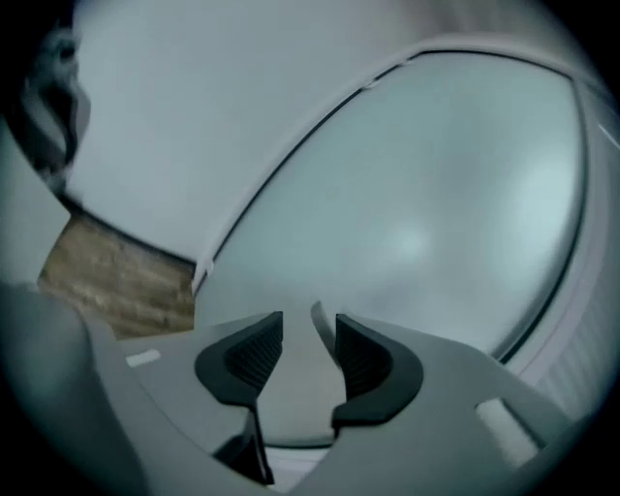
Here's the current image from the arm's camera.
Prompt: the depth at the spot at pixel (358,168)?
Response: 32.7 centimeters

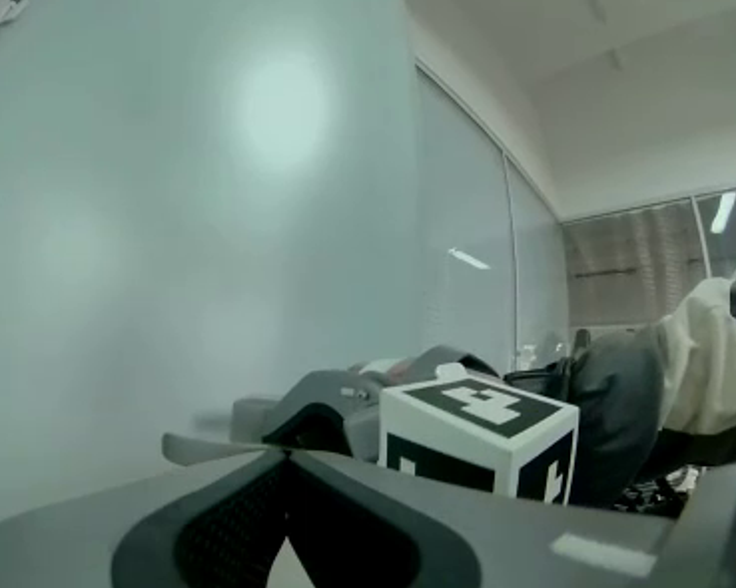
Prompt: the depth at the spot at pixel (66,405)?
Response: 31.6 centimeters

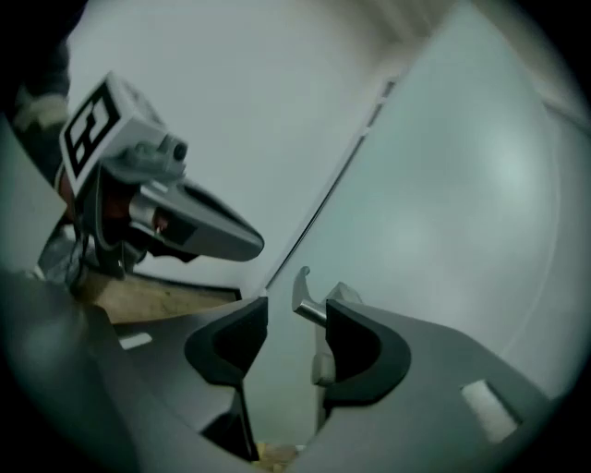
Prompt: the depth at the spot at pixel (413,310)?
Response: 37.6 centimeters

